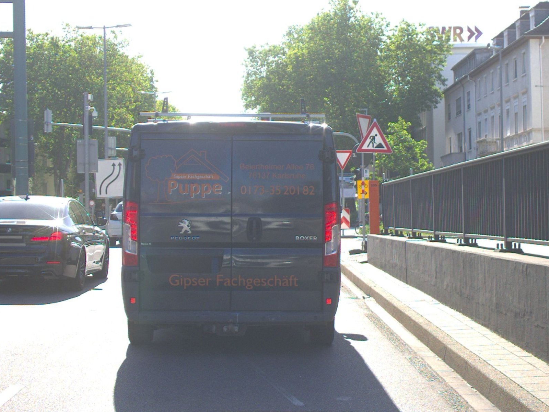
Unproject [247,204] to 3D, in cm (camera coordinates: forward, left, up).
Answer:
(1047, 24, 1)

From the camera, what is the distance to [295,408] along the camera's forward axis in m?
8.28

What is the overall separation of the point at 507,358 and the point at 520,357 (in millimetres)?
124

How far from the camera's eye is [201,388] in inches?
359

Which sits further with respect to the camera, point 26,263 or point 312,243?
point 26,263

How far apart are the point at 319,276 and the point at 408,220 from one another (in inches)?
428

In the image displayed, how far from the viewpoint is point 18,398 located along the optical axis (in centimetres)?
858

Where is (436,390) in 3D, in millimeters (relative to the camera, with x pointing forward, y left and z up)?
(9077, -1250, -1413)

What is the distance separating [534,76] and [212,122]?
64.7 m

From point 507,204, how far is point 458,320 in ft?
4.42

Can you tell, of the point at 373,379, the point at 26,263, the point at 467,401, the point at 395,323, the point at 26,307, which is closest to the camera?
the point at 467,401

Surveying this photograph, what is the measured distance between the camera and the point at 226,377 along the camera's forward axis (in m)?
9.75

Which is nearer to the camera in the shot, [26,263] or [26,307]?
[26,307]

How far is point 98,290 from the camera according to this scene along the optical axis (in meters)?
18.3

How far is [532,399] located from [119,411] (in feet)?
9.23

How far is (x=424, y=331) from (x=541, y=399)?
4.62m

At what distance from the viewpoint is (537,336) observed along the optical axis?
31.6 feet

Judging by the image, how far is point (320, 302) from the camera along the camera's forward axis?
34.5 ft

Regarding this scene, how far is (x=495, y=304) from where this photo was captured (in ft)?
37.3

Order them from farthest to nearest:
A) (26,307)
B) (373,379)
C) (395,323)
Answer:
(26,307)
(395,323)
(373,379)

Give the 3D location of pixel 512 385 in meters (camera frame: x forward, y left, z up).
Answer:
(8.44, -1.71, -1.27)

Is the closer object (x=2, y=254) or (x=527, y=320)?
(x=527, y=320)

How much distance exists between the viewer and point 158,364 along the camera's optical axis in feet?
34.2
